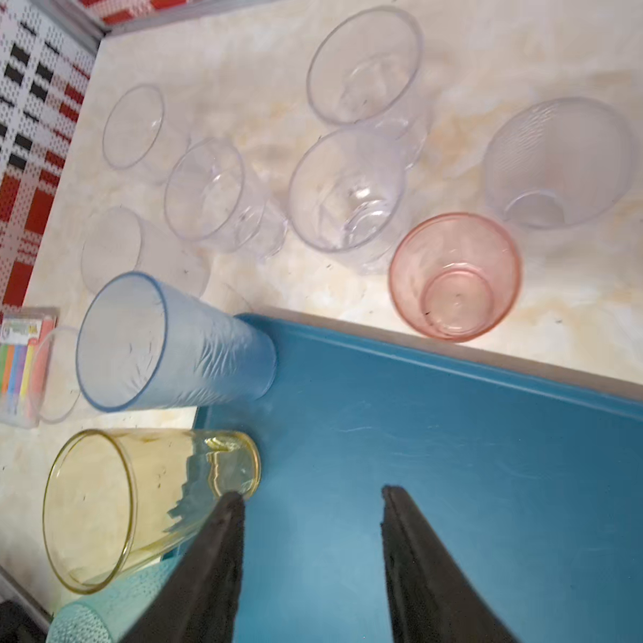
Determine the axial distance between the fingertips and the dark teal tray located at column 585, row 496.
A: 0.026 metres
B: 0.050 metres
C: 0.096 metres
D: 0.014 metres
C
Should the hand be moved left or right to match up with the dark teal tray?
A: right
B: left
A
